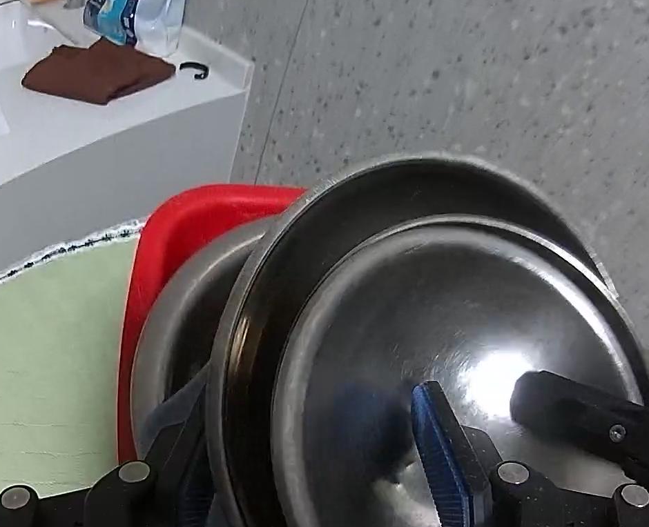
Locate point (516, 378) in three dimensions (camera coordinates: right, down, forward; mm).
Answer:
(67, 40, 136)

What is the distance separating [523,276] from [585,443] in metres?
0.066

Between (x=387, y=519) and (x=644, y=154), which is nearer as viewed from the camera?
(x=387, y=519)

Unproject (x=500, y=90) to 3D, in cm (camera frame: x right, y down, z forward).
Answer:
(14.5, -14.5, 31.3)

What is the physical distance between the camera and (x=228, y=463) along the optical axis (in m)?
0.083

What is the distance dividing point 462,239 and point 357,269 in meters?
0.040

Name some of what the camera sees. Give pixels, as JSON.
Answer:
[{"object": "large steel bowl", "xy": [178, 323]}, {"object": "red tub", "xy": [185, 226]}, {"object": "brown cloth", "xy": [95, 74]}, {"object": "white counter", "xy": [12, 143]}]

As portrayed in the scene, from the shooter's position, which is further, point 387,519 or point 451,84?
point 451,84

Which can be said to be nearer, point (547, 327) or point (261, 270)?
point (261, 270)

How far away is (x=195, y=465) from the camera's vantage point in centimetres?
7.8

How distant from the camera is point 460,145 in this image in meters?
0.363

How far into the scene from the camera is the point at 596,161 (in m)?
0.287

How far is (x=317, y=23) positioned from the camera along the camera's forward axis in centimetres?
39.1

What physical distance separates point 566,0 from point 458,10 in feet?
0.305

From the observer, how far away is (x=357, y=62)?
1.270ft

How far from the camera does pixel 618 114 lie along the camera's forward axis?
0.843 ft

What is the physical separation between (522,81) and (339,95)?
7.50 inches

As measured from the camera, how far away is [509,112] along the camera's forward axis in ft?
1.046
